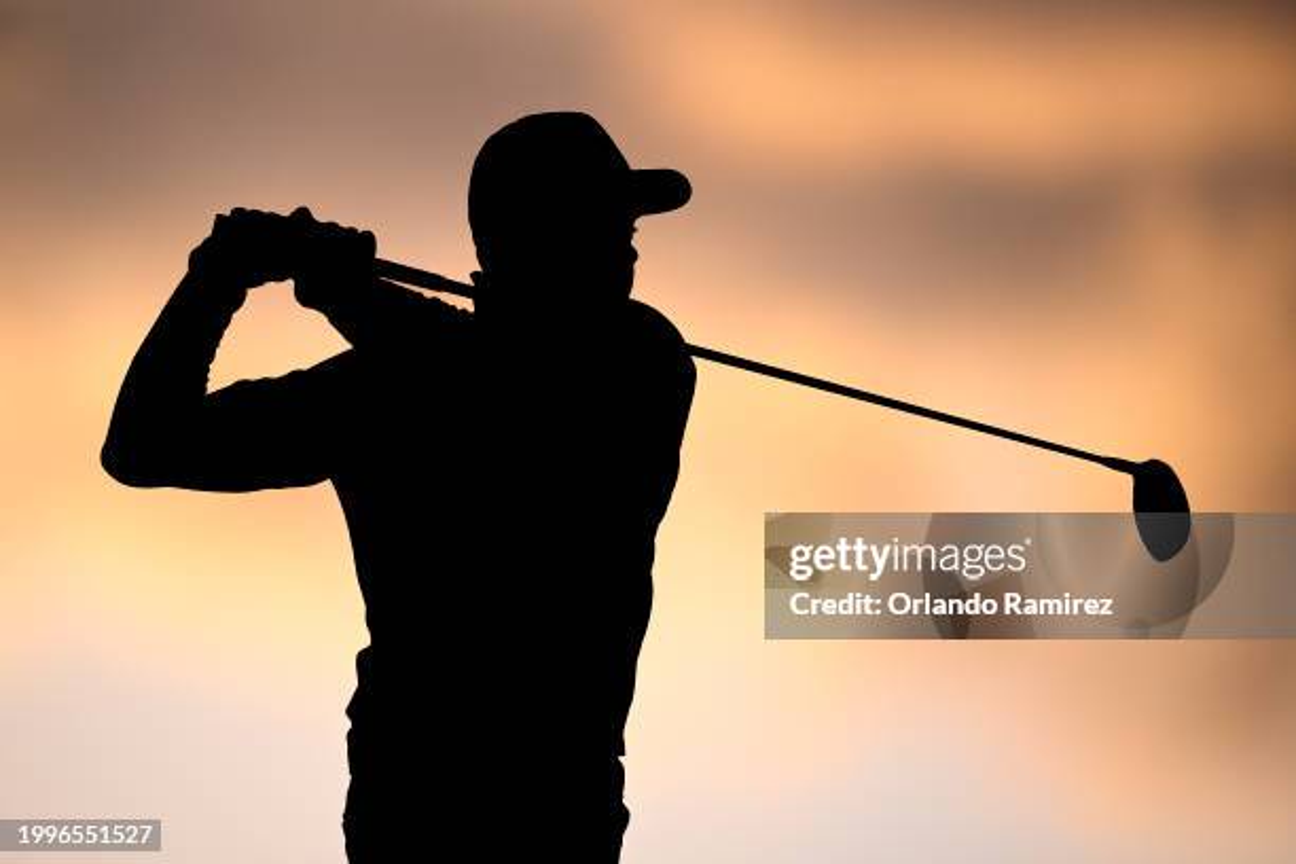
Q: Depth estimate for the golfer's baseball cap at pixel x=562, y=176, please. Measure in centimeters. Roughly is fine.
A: 268 centimeters
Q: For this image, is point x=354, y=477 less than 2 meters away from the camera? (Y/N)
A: N
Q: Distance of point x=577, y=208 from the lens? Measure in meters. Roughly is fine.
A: 2.70 meters
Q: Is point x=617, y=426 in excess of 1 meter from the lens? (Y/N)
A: Y
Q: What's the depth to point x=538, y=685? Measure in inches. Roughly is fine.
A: 107 inches
